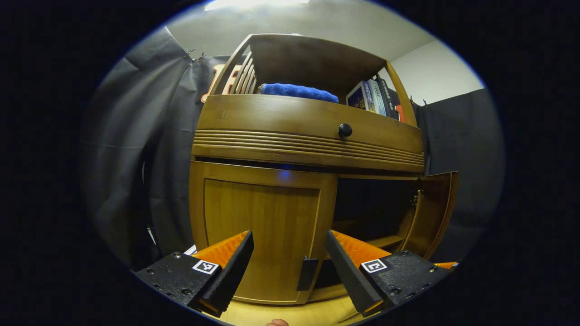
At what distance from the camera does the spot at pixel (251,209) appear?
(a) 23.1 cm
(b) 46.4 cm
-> a
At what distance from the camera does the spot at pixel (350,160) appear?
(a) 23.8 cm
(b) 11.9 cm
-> a
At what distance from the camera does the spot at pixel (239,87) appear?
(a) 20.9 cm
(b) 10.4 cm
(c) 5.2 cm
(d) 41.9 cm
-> d
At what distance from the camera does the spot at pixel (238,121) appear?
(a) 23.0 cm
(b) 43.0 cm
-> a
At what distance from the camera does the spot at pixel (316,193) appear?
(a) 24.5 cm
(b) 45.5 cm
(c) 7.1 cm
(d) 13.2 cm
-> a
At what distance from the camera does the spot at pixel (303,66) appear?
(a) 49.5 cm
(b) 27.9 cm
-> a
